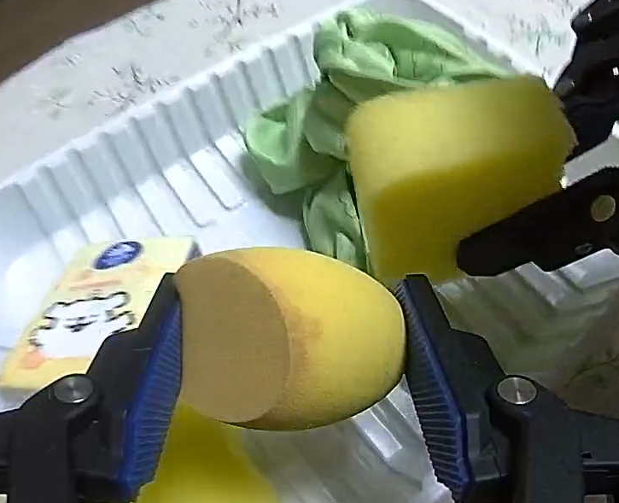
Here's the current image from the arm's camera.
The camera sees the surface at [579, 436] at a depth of 7.0 centimetres.
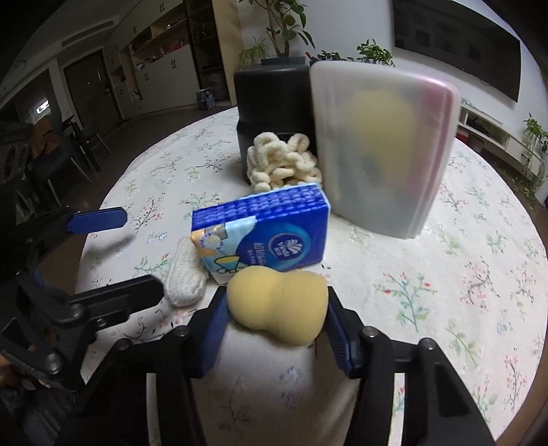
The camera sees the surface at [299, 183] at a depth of 14.4 centimetres.
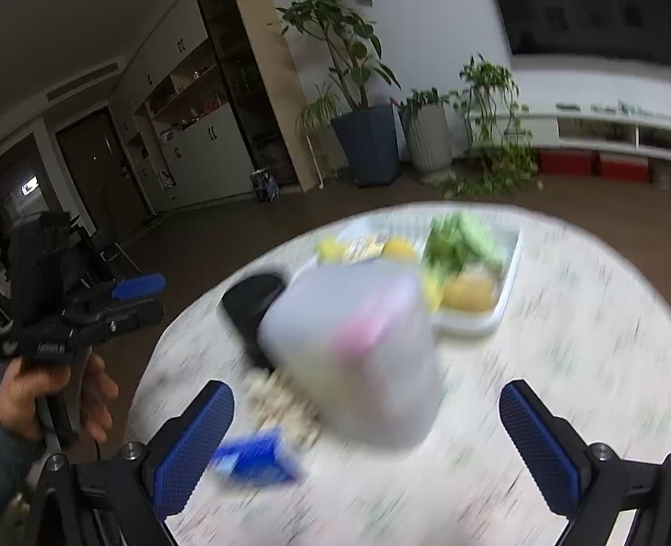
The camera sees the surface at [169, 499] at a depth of 6.2 centimetres.
